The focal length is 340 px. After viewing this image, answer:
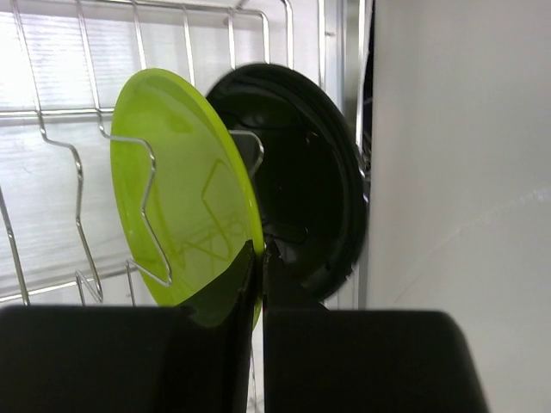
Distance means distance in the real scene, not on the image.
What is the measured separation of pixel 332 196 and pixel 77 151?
0.175 m

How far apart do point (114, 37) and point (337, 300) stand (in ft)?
1.090

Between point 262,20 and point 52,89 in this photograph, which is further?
point 262,20

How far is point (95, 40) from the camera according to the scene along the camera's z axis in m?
0.214

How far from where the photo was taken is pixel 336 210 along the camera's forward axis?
0.169 m

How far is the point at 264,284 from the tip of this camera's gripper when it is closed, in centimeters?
5.5

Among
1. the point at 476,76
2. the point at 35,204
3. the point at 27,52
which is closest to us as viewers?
the point at 27,52

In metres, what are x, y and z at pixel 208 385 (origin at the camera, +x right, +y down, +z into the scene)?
(-0.010, 0.027, 0.052)

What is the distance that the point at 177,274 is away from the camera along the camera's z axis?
0.220 metres

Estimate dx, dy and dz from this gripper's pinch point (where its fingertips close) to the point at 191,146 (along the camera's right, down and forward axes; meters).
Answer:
(-0.038, -0.050, 0.027)

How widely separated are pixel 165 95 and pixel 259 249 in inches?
3.70

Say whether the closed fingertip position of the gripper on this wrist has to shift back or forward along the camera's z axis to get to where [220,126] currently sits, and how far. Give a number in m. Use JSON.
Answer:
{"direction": "back", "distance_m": 0.019}

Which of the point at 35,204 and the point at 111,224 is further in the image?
the point at 111,224

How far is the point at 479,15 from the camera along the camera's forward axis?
265 millimetres

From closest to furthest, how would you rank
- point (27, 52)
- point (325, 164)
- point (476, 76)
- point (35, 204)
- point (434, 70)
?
point (325, 164)
point (27, 52)
point (35, 204)
point (476, 76)
point (434, 70)

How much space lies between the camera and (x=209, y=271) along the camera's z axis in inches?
7.78

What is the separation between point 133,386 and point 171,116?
0.542 feet

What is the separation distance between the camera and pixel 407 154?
354mm

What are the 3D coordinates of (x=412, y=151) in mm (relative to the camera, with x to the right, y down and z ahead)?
(142, -63, 347)

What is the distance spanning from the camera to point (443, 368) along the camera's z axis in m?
0.030

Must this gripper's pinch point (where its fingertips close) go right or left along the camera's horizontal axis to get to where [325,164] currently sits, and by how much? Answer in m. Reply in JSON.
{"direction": "right", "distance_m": 0.031}

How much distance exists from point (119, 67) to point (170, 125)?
0.273 feet

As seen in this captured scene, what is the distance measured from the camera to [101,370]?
0.097ft

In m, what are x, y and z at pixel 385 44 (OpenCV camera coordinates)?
(0.116, -0.176, 0.353)

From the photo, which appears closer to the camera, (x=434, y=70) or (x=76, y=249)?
(x=76, y=249)

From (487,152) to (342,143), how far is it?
0.189 meters

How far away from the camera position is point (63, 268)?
239mm
